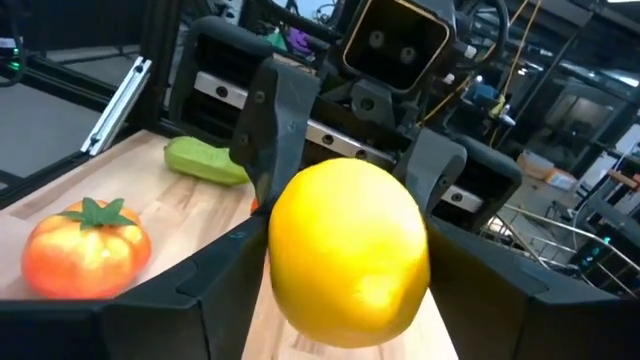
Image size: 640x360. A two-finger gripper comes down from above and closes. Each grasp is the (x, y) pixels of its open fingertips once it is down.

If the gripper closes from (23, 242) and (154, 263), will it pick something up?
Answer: Yes

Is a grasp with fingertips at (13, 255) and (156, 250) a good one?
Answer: Yes

